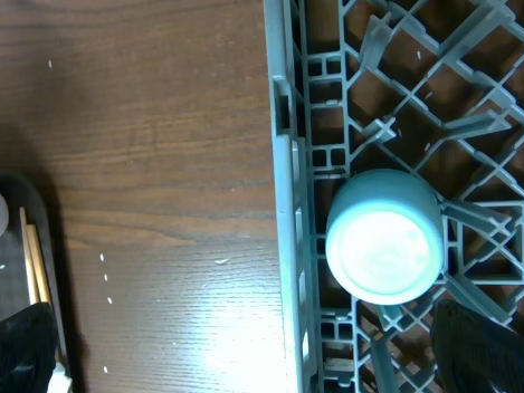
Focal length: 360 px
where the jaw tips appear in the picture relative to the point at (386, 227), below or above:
Below
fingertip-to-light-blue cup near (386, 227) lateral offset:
Right by 7 cm
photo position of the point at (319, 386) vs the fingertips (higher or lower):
Lower
